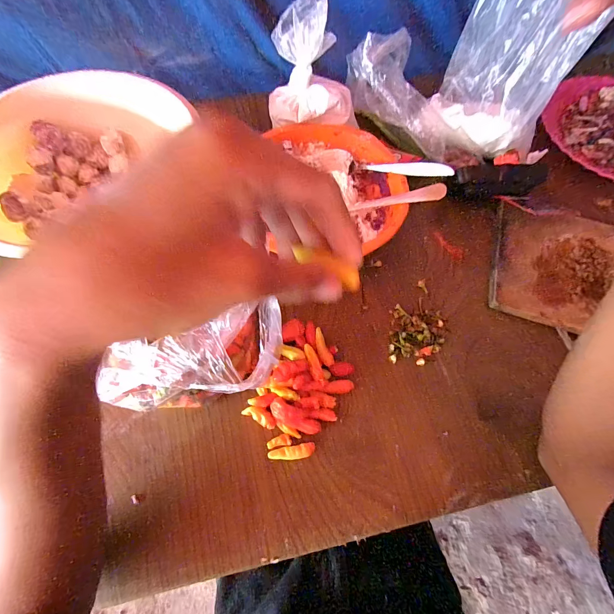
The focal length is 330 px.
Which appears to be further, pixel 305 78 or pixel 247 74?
pixel 247 74

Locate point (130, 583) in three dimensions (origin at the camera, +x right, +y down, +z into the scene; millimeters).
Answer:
(-147, 230, 250)

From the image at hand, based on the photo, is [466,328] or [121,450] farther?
[466,328]

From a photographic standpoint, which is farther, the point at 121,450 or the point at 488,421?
the point at 488,421

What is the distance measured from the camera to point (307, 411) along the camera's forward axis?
0.31 metres

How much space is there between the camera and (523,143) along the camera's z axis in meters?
0.44

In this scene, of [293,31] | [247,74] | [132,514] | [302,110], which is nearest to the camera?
[132,514]

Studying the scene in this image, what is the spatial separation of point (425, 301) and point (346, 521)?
24.3 cm

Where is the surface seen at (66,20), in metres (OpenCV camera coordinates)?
(-0.365, -0.432, 0.497)

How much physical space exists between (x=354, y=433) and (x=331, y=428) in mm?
23

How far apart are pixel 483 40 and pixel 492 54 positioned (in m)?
0.02

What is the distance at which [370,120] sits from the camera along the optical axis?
0.50 meters

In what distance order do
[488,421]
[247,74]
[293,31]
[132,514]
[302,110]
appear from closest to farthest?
1. [132,514]
2. [488,421]
3. [293,31]
4. [302,110]
5. [247,74]

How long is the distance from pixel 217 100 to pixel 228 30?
0.10 meters

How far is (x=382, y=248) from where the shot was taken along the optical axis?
407 millimetres

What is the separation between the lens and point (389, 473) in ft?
1.00

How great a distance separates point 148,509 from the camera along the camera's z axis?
274 millimetres

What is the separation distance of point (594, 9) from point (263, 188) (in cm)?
13.0

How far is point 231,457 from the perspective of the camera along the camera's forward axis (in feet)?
0.98

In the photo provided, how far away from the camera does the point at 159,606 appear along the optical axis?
79.8 centimetres

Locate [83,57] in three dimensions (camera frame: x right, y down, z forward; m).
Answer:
(-0.370, -0.409, 0.539)

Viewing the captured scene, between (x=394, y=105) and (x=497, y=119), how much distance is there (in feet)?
0.41

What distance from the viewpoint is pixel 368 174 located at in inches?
17.27
